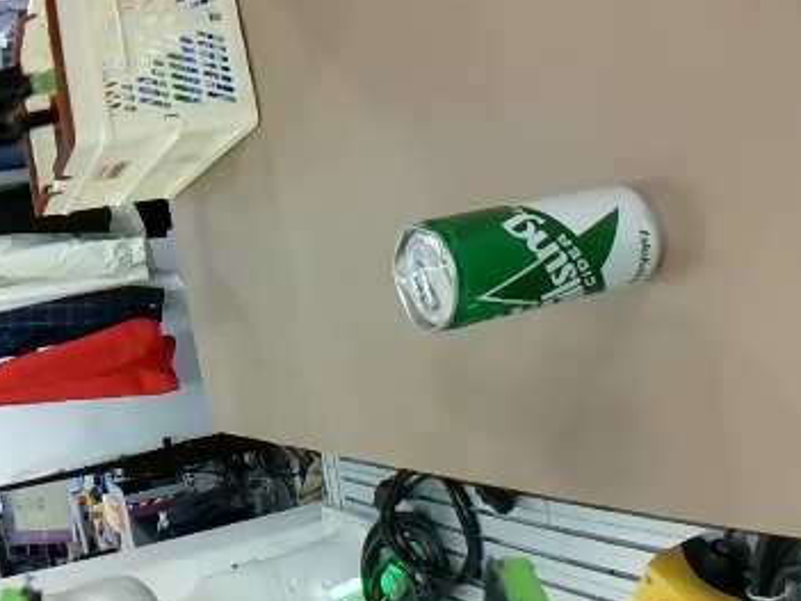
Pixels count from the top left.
- depth to the basket near (156, 87): 81 centimetres.
- depth to the can near (475, 266): 35 centimetres.
- width (the can near (475, 266)): 5 centimetres.
- distance the basket near (156, 87) to the can near (475, 266): 55 centimetres.
